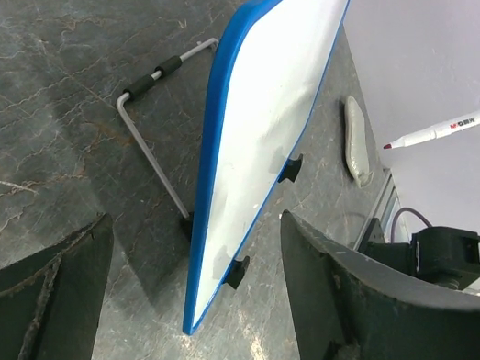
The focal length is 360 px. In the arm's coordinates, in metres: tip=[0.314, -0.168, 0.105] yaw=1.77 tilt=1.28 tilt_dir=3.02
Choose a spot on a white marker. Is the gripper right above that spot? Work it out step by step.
White marker: pixel (469, 120)
Where the gripper would land: (195, 223)
Error right in the picture ≈ 0.185 m
Error up in the picture ≈ 0.080 m
Picture right, in the arm's axes = (cos(yaw), sin(yaw)) = (cos(1.77), sin(1.77)) = (-0.198, 0.980)
Picture up, in the arm's axes = (-sin(yaw), cos(yaw)) = (-0.980, -0.198)
Move = error right * picture right + error up * picture up = 0.185 * (-0.198, 0.980) + 0.080 * (-0.980, -0.198) = (-0.115, 0.165) m
Target = tip + move = (0.314, -0.168) + (-0.115, 0.165) = (0.199, -0.003) m
Distance to move = sqrt((-0.115)^2 + 0.165^2) = 0.201 m
Lined up (within 0.02 m)? 0.201 >= 0.02, so no
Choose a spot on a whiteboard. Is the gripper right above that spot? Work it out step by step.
Whiteboard: pixel (270, 64)
Where the gripper would land: (195, 223)
Error right in the picture ≈ 0.010 m
Error up in the picture ≈ 0.063 m
Picture right, in the arm's axes = (cos(yaw), sin(yaw)) = (cos(1.77), sin(1.77)) = (-0.198, 0.980)
Picture up, in the arm's axes = (-sin(yaw), cos(yaw)) = (-0.980, -0.198)
Move = error right * picture right + error up * picture up = 0.010 * (-0.198, 0.980) + 0.063 * (-0.980, -0.198) = (-0.064, -0.003) m
Target = tip + move = (0.314, -0.168) + (-0.064, -0.003) = (0.250, -0.171) m
Distance to move = sqrt((-0.064)^2 + (-0.003)^2) = 0.064 m
Lined up (within 0.02 m)? 0.064 >= 0.02, so no
